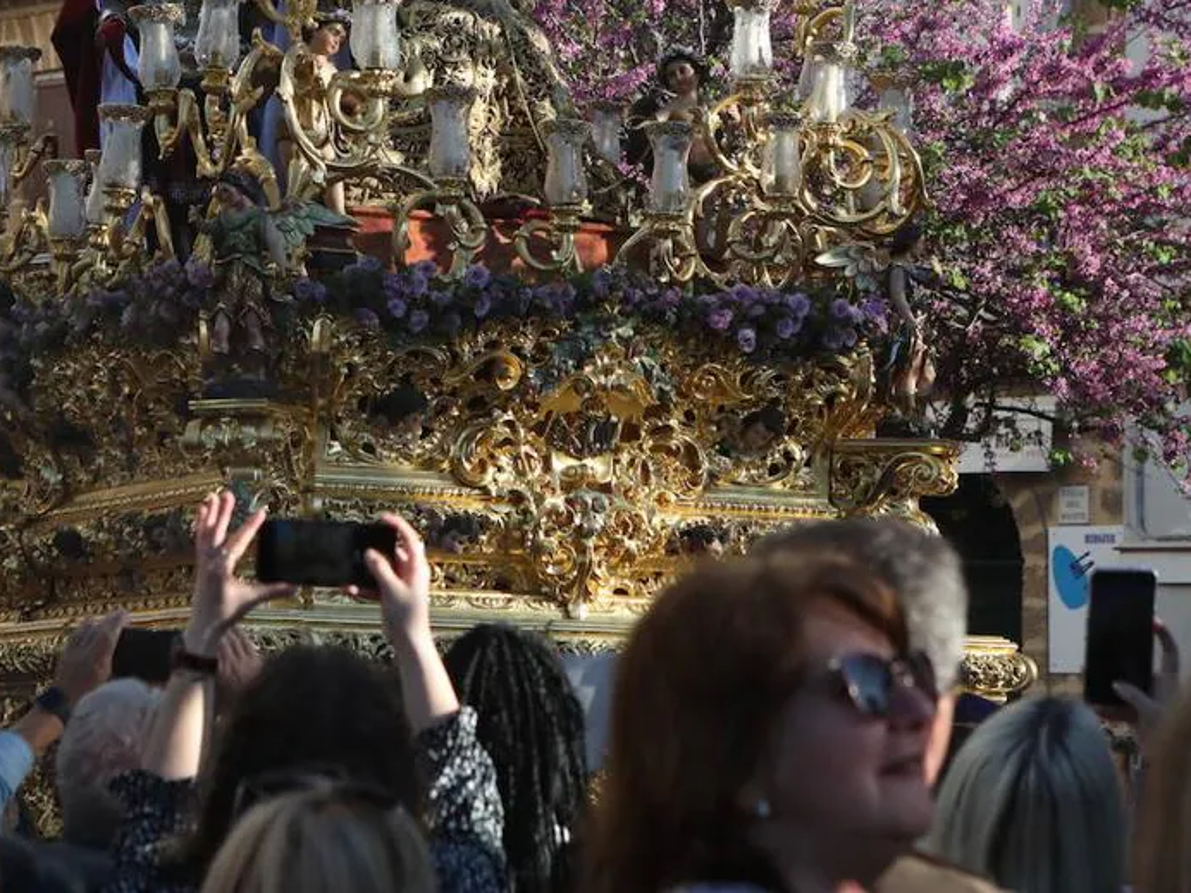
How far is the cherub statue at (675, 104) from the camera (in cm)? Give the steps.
Endpoints: (692, 54), (693, 181)
Actual size: about 34.5 cm
Size in pixels = sqrt((693 - 692)^2 + (181 - 54)^2) = 127 px
Focal length: about 4140 px
Distance from the camera = focal length * actual size / size in pixels = 4140 * 34.5 / 127 = 1124.6 cm
